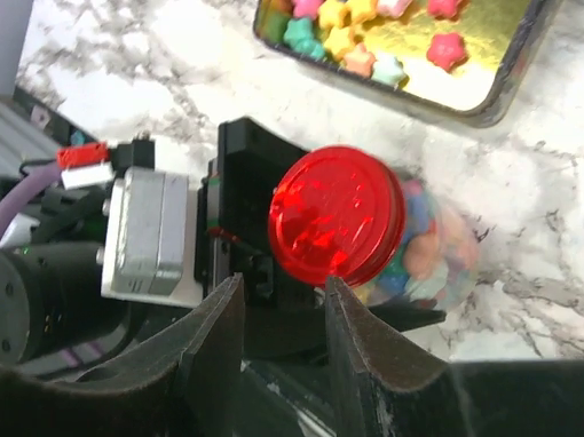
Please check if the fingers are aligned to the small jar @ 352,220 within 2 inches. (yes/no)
Yes.
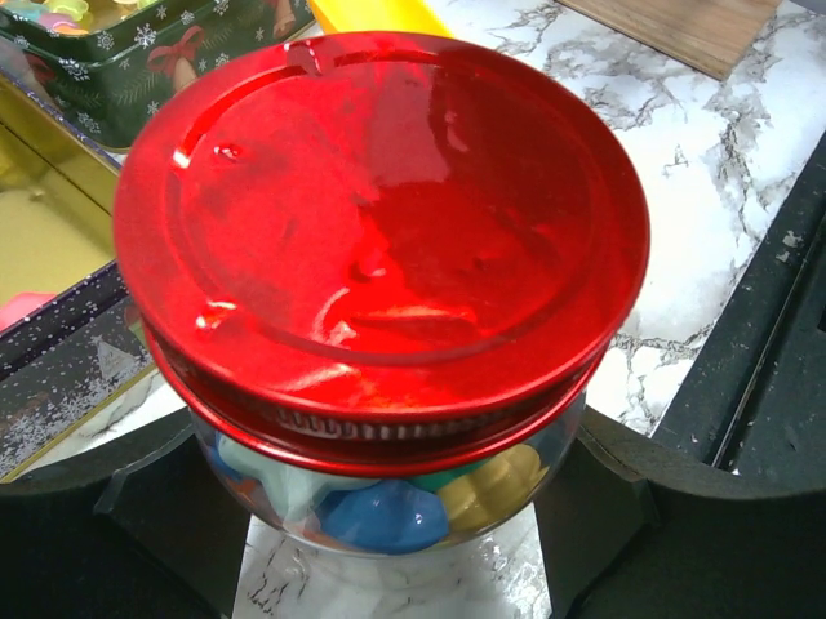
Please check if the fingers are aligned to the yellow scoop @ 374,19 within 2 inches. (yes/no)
Yes.
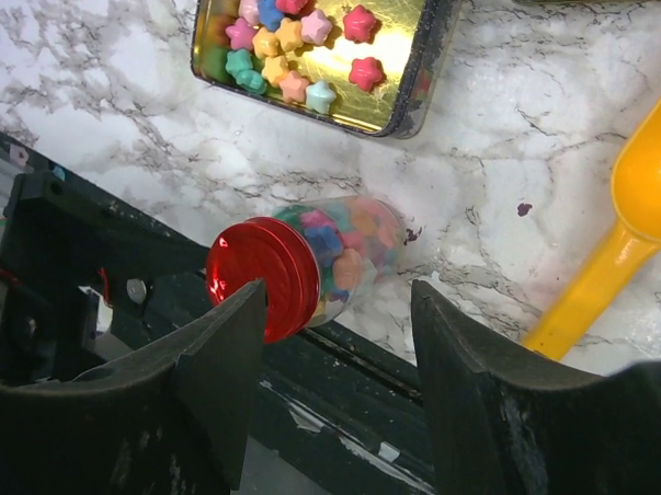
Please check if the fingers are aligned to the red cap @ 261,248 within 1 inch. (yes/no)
No.
